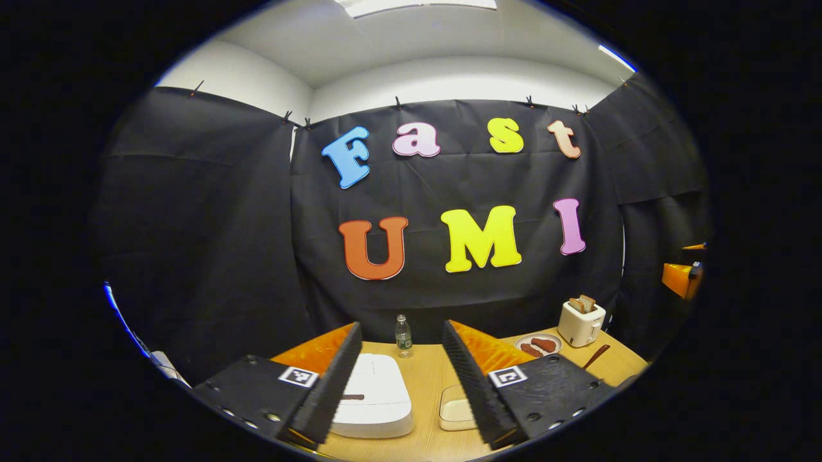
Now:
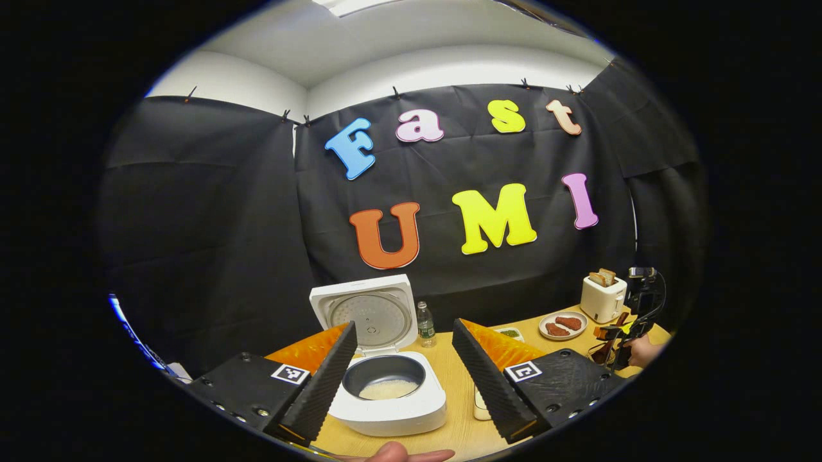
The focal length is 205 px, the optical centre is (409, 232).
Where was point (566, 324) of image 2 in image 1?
[540, 345]
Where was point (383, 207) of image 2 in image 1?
[373, 219]
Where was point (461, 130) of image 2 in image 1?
[458, 147]
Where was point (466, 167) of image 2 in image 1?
[458, 185]
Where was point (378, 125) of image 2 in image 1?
[376, 135]
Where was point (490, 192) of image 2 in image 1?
[479, 212]
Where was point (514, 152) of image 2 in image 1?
[508, 173]
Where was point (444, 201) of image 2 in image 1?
[432, 218]
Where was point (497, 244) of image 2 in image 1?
[481, 264]
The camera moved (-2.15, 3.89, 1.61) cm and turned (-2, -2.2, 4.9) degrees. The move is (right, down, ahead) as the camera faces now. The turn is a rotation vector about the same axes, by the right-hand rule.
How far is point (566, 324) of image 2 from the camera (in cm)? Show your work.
Same point in image 1: (540, 345)
Lens distortion: too large to triangulate
Depth: about 48.5 cm
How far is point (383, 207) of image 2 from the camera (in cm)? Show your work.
Same point in image 1: (373, 219)
Lens distortion: small
Corrected for the turn = (373, 219) rotated by (2, 2.2, -4.9) degrees = (380, 215)
Shift in y = 215 - 207 = 8 px, too small to triangulate
Depth: about 87.4 cm
